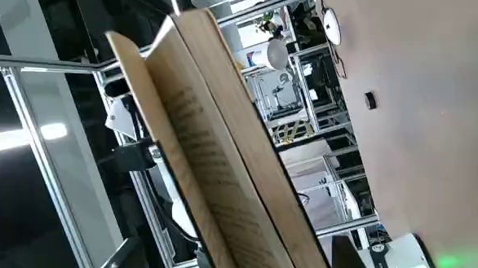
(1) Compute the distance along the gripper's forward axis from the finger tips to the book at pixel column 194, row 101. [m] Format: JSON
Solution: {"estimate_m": 0.009}
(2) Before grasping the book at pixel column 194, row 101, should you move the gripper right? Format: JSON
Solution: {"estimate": false}
